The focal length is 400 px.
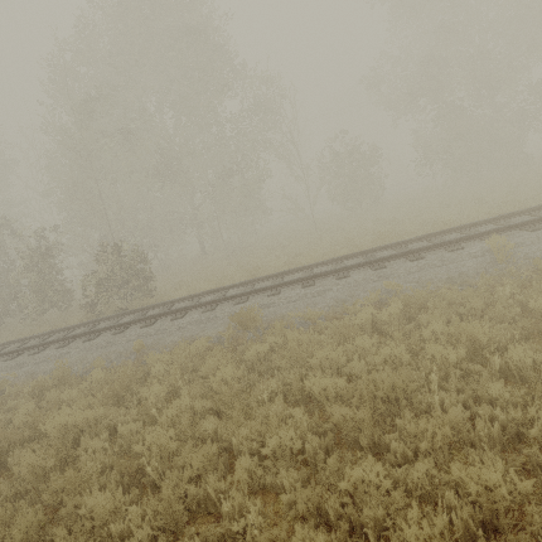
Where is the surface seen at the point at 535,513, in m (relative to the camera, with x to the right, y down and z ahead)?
(2.07, 1.90, 3.52)

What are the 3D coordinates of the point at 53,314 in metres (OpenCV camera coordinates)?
(-11.94, 2.34, 21.58)

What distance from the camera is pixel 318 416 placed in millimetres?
6283

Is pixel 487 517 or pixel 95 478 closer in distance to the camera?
pixel 487 517

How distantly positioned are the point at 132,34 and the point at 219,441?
883 inches

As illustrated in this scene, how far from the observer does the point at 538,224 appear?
35.7ft

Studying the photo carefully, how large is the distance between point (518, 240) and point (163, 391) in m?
9.15

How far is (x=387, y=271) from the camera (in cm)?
1084

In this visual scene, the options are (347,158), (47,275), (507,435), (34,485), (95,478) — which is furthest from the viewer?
(347,158)

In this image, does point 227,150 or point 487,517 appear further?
point 227,150

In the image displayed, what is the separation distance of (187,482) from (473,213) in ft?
47.7

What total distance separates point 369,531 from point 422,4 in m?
30.7

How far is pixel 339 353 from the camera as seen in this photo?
704 centimetres

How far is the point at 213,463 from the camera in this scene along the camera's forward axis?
5588 mm

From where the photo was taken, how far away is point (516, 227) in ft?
36.3

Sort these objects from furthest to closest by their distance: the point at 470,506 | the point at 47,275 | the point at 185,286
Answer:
the point at 47,275
the point at 185,286
the point at 470,506

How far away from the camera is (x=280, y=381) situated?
291 inches

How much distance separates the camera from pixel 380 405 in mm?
5504

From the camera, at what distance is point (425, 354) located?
23.2ft

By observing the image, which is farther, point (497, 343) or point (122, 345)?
point (122, 345)

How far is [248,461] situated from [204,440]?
1363mm

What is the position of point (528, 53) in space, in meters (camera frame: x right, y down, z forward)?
(14.79, -12.60, 23.31)

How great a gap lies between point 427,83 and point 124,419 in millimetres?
25806
